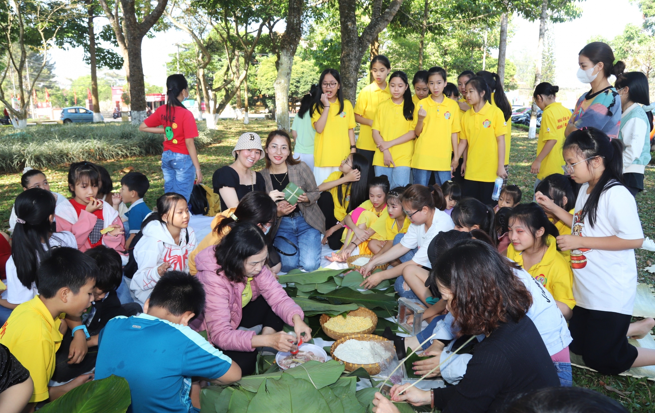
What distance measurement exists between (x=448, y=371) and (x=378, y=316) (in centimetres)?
99

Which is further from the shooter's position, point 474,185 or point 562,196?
point 474,185

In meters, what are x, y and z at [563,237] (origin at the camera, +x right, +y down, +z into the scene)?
(1.28, 0.17, 2.22)

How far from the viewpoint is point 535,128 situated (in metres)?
14.8

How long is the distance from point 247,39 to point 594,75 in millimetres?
19341

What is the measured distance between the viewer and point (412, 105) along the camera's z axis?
431cm

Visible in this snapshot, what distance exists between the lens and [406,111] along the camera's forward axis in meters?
4.30

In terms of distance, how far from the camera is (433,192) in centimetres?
331

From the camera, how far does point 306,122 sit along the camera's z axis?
4.59 m

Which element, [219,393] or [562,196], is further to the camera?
[562,196]

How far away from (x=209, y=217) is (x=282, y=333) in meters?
3.23

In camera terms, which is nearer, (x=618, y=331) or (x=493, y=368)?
(x=493, y=368)

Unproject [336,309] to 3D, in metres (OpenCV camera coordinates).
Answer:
(0.06, 0.67, 2.68)

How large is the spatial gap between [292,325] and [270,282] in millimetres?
290

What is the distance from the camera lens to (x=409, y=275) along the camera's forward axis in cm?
282

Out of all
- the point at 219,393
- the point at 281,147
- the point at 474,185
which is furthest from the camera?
the point at 474,185

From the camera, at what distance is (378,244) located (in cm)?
380

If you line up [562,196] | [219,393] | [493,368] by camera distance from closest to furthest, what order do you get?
[493,368], [219,393], [562,196]

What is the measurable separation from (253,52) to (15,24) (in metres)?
10.5

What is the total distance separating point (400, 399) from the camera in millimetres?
1727

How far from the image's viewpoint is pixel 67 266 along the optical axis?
1843mm

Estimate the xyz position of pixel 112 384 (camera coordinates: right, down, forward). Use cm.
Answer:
(-67, 56, 128)

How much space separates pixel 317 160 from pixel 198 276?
2.55 meters
